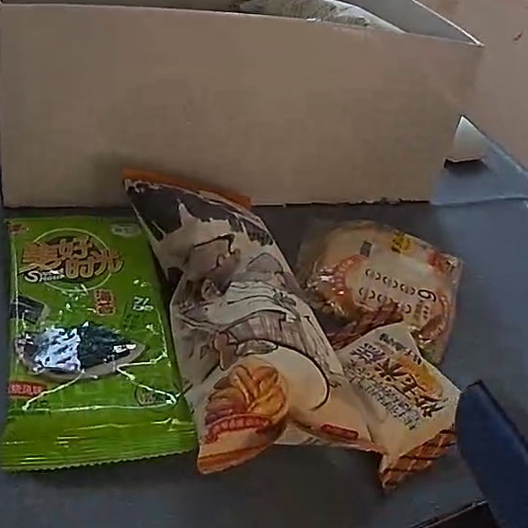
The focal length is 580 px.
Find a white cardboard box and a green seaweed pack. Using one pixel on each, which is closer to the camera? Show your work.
White cardboard box: at (123, 55), depth ~ 27.6 cm
Green seaweed pack: at (97, 393), depth ~ 21.3 cm
Depths: 21.3 < 27.6
Closer: green seaweed pack
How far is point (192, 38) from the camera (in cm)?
27.9
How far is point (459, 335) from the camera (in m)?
0.289
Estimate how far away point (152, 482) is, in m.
0.200
